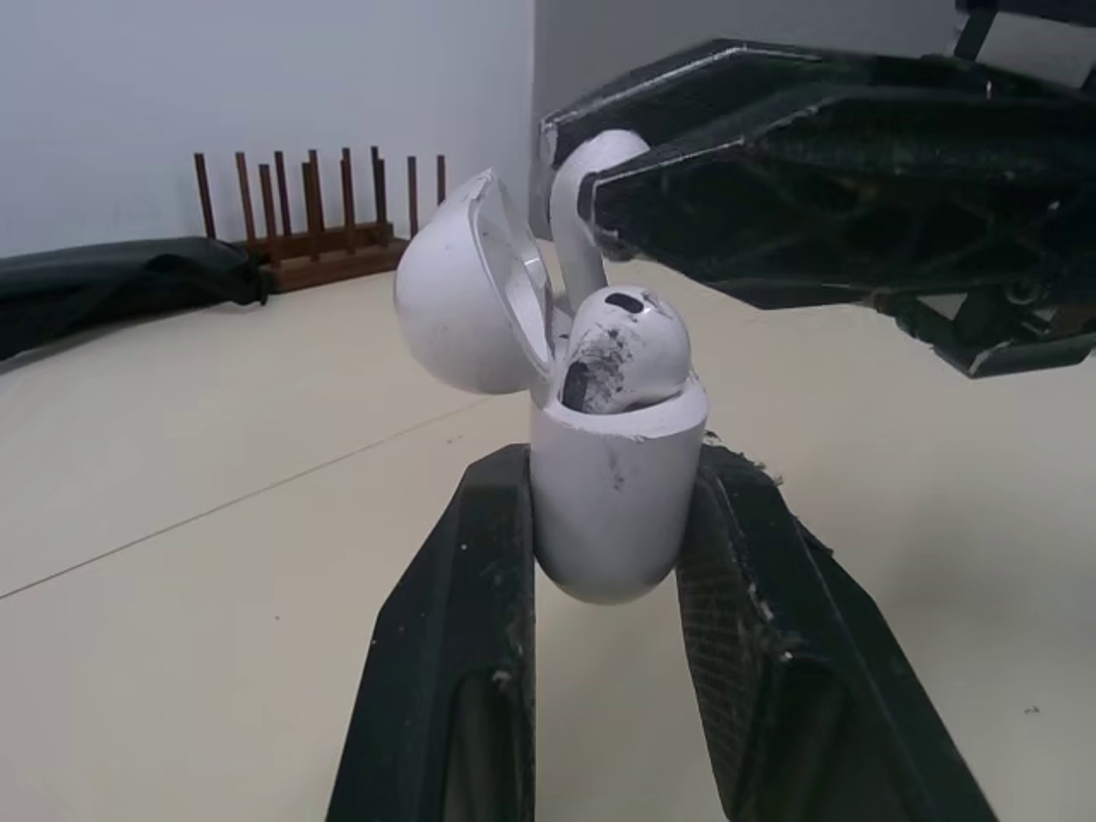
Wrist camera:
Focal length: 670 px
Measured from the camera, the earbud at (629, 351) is seven centimetres away.
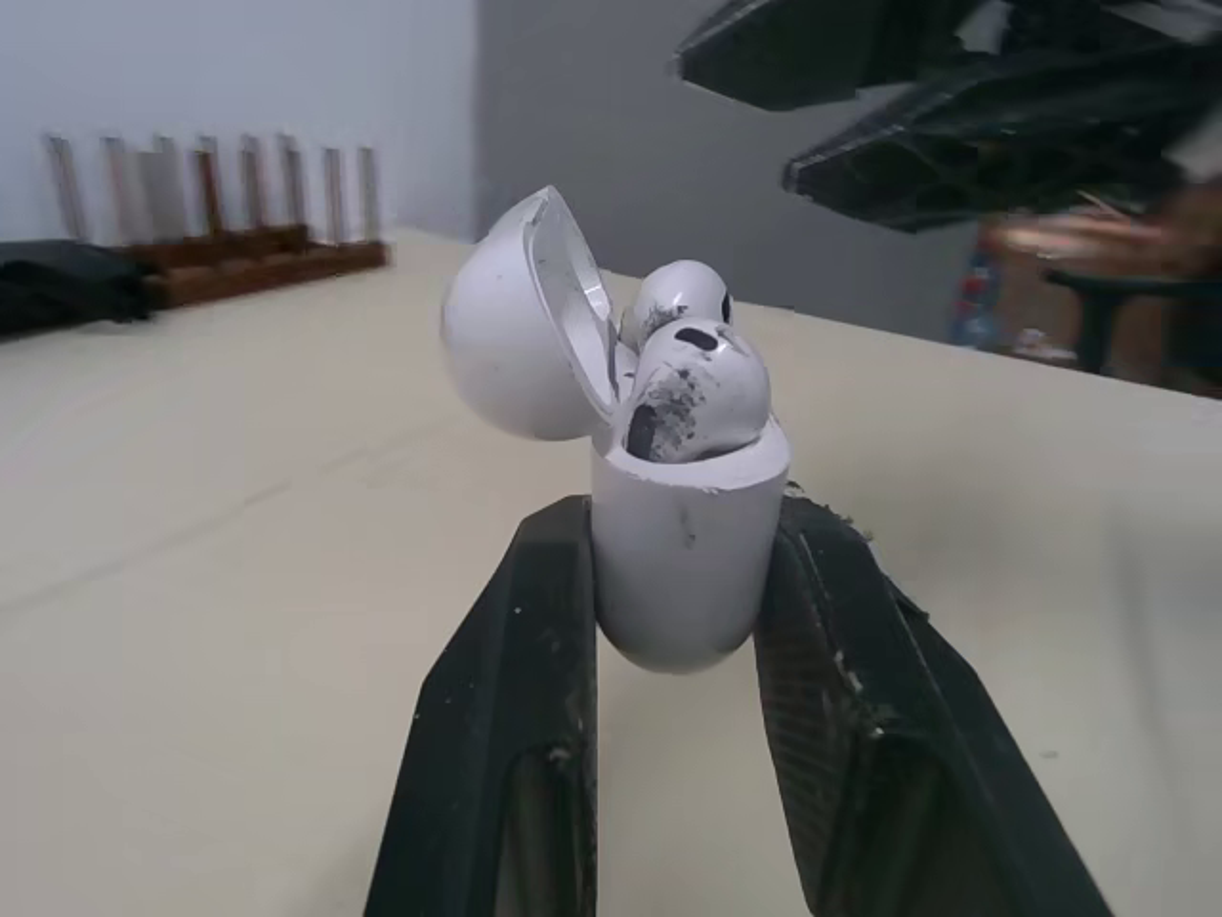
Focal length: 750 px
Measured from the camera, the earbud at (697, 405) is seven centimetres away.
